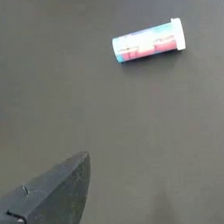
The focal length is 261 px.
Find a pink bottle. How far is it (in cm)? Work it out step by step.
Location: (149, 40)
Edges: (112, 48), (183, 33)
Size in pixels = √((183 - 112)² + (48 - 33)²) = 73 px
Real size ≈ 6.3 cm
Depth = focal length · real size / size in pixels = 261 · 6.3 / 73 = 22.5 cm
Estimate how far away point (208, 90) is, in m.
0.221
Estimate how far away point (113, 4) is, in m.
0.278
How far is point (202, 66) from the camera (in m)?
0.231
